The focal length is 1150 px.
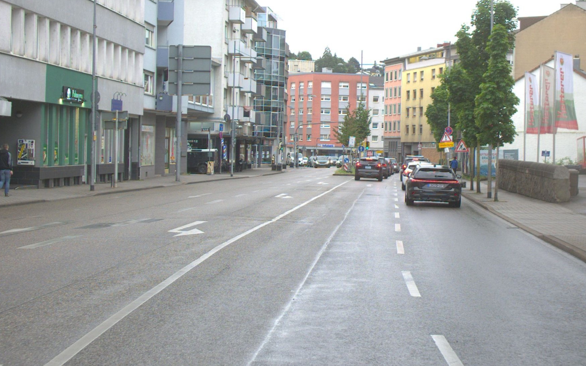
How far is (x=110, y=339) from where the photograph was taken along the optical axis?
9.52m

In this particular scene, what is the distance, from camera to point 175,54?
68.7 meters

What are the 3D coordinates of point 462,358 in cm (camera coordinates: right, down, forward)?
(142, 145, 956)

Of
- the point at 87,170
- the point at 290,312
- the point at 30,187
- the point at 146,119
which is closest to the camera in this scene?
the point at 290,312

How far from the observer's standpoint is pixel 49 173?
46.5 metres

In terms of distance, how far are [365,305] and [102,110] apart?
120 ft

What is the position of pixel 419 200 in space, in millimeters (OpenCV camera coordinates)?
(4313, 602, 39013)

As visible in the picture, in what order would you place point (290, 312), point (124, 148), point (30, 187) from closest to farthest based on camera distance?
point (290, 312), point (30, 187), point (124, 148)

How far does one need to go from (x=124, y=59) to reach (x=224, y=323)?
48.8 metres

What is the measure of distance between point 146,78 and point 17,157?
986 inches

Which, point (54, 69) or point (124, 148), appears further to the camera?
point (124, 148)

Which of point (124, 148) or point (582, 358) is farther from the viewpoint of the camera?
point (124, 148)

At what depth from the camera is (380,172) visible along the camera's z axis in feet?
251

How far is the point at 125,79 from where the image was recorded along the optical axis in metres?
58.7

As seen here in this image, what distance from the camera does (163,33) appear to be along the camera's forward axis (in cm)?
6843

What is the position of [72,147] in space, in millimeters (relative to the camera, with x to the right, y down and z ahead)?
(-9530, -1528, 49534)

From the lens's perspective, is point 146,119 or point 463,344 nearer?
point 463,344

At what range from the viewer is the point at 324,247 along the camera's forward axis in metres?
20.2

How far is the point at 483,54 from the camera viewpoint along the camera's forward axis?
50333mm

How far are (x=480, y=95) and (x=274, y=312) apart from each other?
4040cm

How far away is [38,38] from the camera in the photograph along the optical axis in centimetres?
4476

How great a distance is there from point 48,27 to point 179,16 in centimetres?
2306

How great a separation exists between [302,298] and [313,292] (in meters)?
0.57
